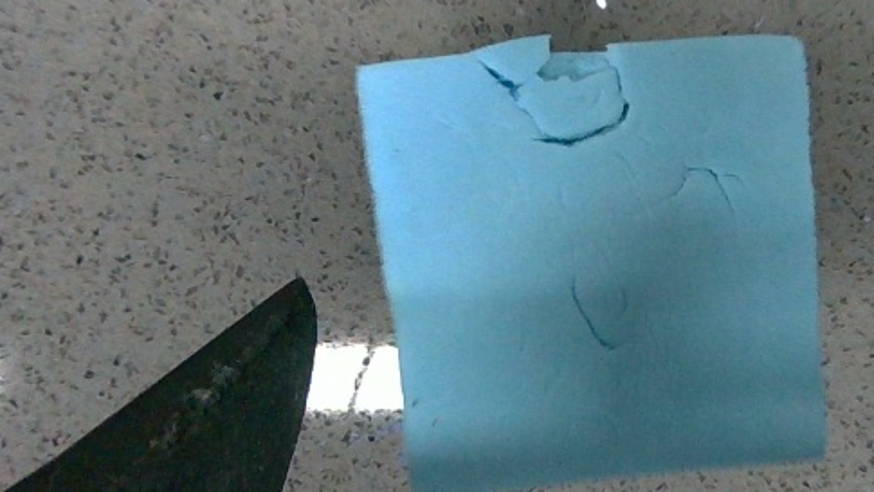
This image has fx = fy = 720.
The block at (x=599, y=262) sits 12 millimeters from the gripper's fingertips.
